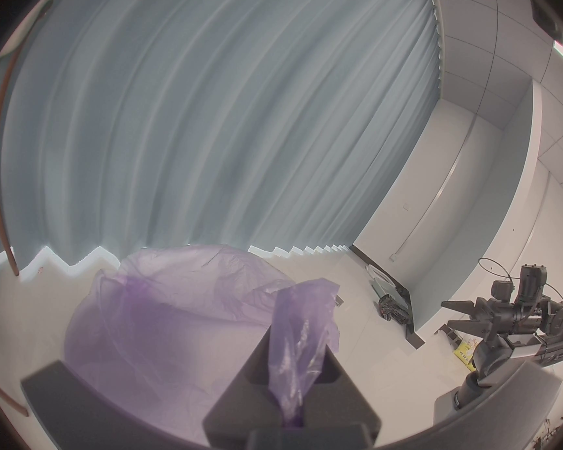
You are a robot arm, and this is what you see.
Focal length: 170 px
Operator: Compute the norm of the vector from the spot at pixel x=437, y=237 to the spot at pixel x=267, y=127. Answer in metres. Answer in JSON.
Robot: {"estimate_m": 2.437}
Operator: Could you check which is nearer to the camera, the spot at pixel x=425, y=154 or the spot at pixel x=236, y=223? Answer in JSON.
Robot: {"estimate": "spot at pixel x=236, y=223"}
Operator: The spot at pixel x=437, y=237 and the spot at pixel x=267, y=127: which of them is farther from the lens? Answer in JSON.
Robot: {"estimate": "spot at pixel x=437, y=237"}
Operator: Estimate the distance between the camera and the spot at pixel x=156, y=233. Answer in metres. Answer in JSON.
Robot: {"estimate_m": 0.546}
Operator: Any idea how far the spot at pixel x=425, y=154 is from the spot at pixel x=175, y=224 (metres)? Answer in JSON.
Robot: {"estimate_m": 2.807}
Operator: From this vantage point, how far off is the spot at pixel x=348, y=150 (metres)? Answer in JSON.
Robot: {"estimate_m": 0.955}
Operator: How far is the spot at pixel x=175, y=224 from me, looking through this camera (metres)? Answer in JSON.
Robot: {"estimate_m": 0.540}
Operator: What's the spatial distance between the spot at pixel x=348, y=150 and the spot at pixel x=156, y=233 (metres)? Answer in JSON.
Robot: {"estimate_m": 1.084}
